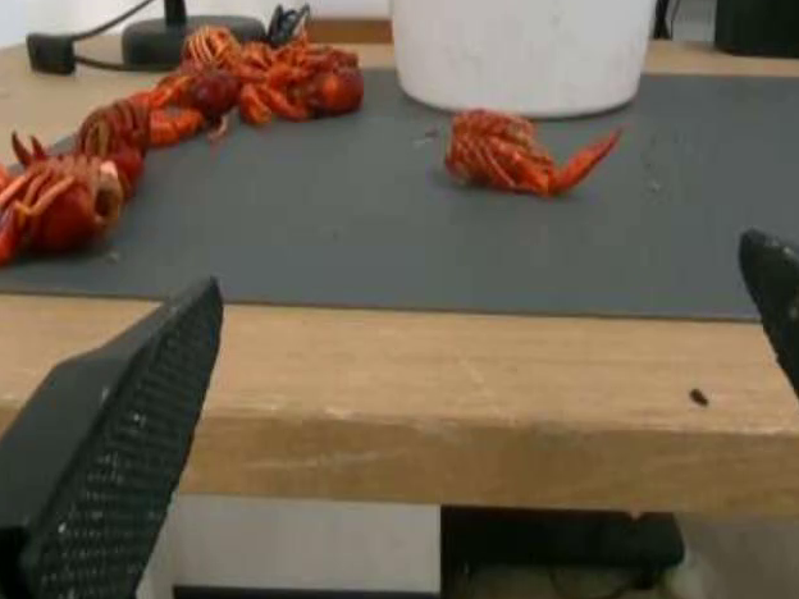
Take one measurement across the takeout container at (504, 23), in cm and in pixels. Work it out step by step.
Actual size ≈ 18.0 cm
Edges: (394, 23), (652, 25)
Size in pixels = sqrt((652 - 394)^2 + (25 - 23)^2) = 258 px
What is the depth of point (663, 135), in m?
0.391
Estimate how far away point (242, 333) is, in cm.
20.2
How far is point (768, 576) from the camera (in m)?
1.098
